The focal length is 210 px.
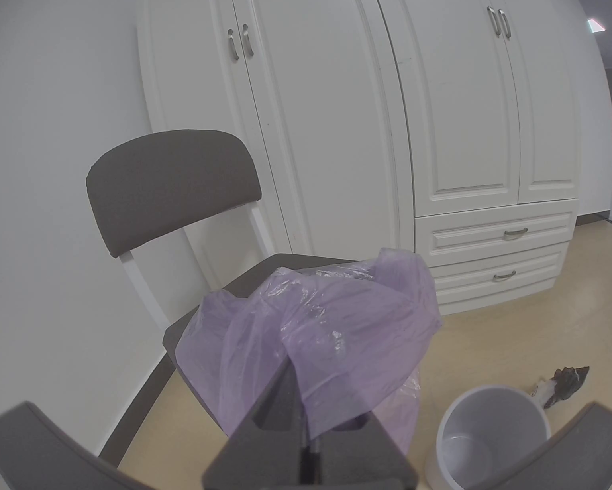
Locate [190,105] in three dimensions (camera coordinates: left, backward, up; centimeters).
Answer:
(36.3, -51.7, 43.7)

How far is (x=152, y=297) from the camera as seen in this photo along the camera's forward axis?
35.3 cm

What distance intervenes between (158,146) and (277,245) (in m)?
0.450

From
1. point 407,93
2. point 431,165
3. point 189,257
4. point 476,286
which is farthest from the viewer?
point 189,257

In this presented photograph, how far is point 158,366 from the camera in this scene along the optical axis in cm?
66.7

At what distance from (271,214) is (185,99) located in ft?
1.535

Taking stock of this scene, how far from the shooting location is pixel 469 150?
466 mm

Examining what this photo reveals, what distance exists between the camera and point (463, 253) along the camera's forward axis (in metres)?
0.593

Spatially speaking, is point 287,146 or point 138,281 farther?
point 287,146

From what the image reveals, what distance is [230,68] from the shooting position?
461mm

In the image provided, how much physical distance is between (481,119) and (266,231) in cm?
71.4

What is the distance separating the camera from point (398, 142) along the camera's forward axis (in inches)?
19.54

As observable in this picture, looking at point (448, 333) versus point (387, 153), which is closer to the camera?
point (387, 153)

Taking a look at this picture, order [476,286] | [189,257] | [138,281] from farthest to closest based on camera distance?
[189,257], [476,286], [138,281]

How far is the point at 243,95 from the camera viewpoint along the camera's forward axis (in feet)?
1.623

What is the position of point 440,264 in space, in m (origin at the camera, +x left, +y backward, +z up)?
(-0.456, -0.624, -0.065)

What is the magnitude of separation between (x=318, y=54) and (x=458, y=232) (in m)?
0.665

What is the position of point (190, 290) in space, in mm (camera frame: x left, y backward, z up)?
(594, -965, -230)

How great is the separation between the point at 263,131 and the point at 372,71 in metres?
0.340

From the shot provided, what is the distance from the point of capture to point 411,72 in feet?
1.336

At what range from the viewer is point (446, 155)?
1.596 feet

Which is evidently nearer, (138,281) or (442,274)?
(138,281)

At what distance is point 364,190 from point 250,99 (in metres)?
0.417
